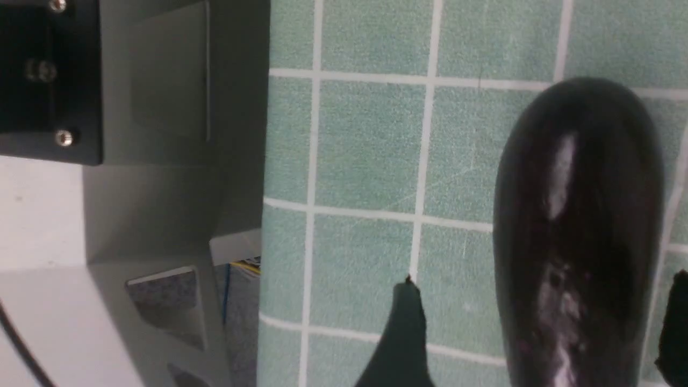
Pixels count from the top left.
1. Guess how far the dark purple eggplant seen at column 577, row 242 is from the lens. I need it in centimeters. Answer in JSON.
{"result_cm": 12.2}
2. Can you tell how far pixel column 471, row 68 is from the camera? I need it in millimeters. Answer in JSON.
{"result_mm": 162}
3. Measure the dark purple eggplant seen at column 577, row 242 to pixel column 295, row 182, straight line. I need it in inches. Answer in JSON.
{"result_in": 4.0}
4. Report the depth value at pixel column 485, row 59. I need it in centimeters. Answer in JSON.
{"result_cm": 16.0}
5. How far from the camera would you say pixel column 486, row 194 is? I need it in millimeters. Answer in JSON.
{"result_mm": 168}
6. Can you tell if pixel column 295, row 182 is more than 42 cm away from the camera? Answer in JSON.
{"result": false}
